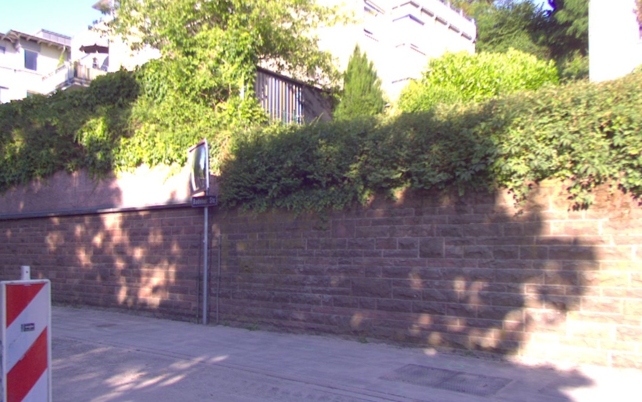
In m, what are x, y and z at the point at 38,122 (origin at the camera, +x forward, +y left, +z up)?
(15.29, 8.32, 2.28)

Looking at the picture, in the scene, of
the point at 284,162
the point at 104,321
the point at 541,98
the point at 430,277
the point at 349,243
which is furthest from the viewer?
the point at 104,321

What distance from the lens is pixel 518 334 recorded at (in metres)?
7.13

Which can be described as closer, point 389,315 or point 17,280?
point 389,315

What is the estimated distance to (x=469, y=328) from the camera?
753 cm

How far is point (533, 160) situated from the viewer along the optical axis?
7340 mm

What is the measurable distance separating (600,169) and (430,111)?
2.82 metres

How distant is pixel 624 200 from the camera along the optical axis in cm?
677

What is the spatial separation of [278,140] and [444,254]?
3.61 metres

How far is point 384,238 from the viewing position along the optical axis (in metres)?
8.37

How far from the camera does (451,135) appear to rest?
795cm

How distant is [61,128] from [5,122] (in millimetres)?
3332

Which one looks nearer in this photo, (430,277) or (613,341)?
(613,341)

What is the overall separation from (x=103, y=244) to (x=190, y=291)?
3111mm

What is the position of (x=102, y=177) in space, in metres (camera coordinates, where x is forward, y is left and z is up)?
(13.32, 5.58, 0.61)

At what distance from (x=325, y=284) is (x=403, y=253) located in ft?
4.70

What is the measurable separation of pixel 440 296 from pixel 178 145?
6782 mm

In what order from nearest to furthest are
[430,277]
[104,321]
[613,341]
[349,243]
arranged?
1. [613,341]
2. [430,277]
3. [349,243]
4. [104,321]

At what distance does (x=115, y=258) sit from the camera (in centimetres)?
1193

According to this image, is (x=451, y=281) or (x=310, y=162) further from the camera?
(x=310, y=162)

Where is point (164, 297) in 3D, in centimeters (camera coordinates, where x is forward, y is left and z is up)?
(1091, 326, -195)

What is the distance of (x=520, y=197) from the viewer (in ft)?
24.2

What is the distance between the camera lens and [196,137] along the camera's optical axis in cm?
1168
